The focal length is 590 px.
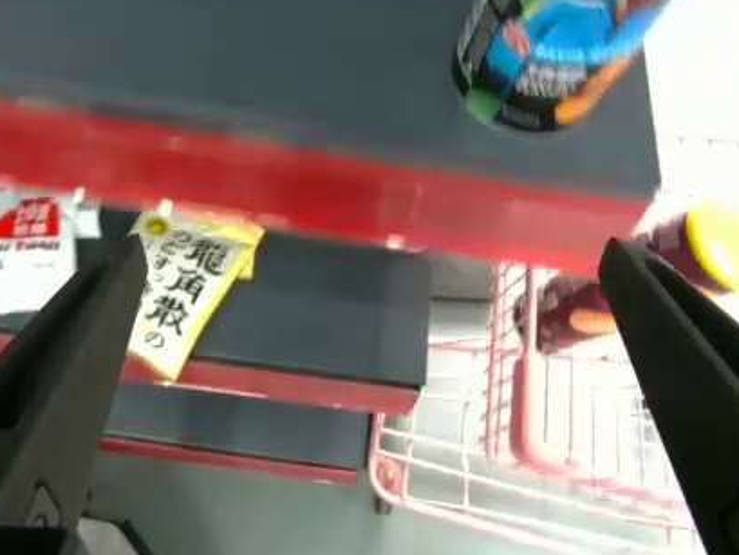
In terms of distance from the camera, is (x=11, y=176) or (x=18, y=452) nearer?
(x=18, y=452)

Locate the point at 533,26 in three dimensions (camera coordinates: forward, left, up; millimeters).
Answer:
(219, -59, 91)

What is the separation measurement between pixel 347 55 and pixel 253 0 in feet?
0.17

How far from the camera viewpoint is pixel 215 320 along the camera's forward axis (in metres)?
0.64

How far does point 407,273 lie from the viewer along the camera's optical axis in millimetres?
696

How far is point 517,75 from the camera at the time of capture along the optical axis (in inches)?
9.41

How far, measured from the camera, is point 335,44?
0.885ft

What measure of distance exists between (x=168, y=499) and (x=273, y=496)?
184 millimetres

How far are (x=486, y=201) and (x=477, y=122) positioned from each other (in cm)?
3.5

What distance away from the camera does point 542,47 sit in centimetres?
22.5

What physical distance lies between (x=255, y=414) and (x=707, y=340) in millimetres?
952

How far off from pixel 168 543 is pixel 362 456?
0.37 meters

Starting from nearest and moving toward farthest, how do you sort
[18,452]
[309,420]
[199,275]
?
[18,452]
[199,275]
[309,420]

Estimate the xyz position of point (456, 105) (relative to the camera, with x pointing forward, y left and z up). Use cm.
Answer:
(26.5, -3.7, 7.5)

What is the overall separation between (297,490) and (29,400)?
106.1 cm

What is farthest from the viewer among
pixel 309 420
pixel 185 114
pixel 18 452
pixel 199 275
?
pixel 309 420

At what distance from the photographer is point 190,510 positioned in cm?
101.9

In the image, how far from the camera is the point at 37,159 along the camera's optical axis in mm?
248

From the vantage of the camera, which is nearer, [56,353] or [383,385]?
[56,353]

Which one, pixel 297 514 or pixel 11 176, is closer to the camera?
pixel 11 176

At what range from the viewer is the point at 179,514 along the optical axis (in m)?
1.01

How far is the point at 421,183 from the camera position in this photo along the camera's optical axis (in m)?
0.26

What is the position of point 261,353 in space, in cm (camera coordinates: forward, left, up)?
(63.1, 11.8, -8.2)
